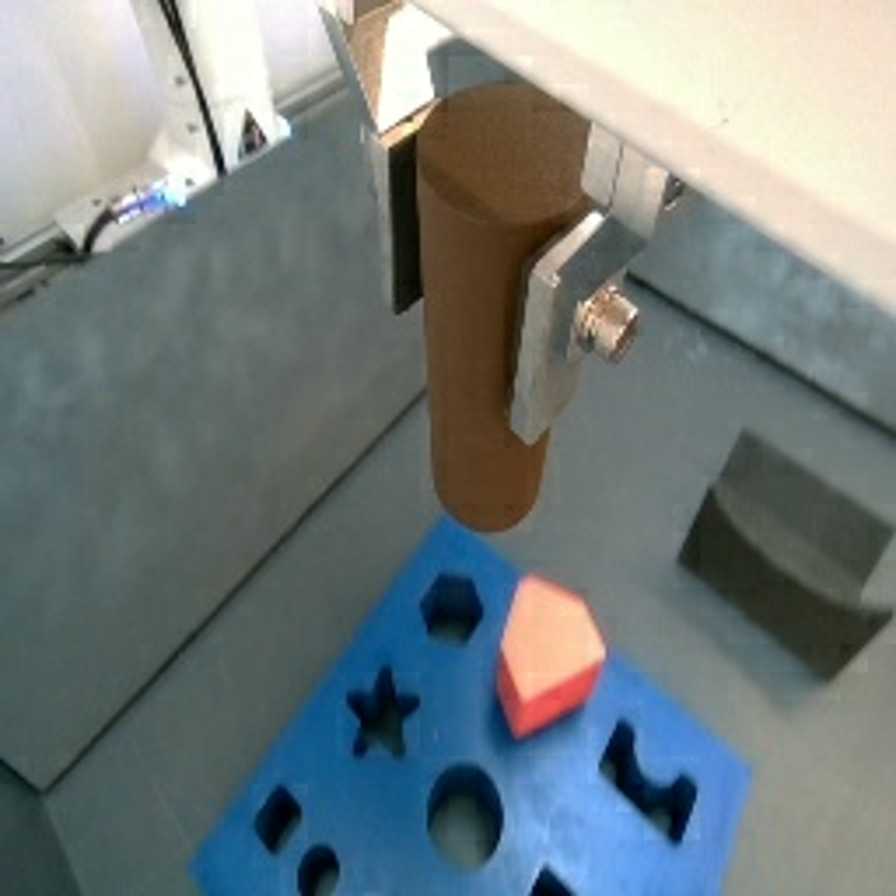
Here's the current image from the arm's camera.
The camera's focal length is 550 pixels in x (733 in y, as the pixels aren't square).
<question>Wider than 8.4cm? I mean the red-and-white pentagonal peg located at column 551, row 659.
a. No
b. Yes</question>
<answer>a. No</answer>
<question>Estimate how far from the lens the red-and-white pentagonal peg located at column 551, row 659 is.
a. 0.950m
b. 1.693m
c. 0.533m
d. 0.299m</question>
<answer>d. 0.299m</answer>
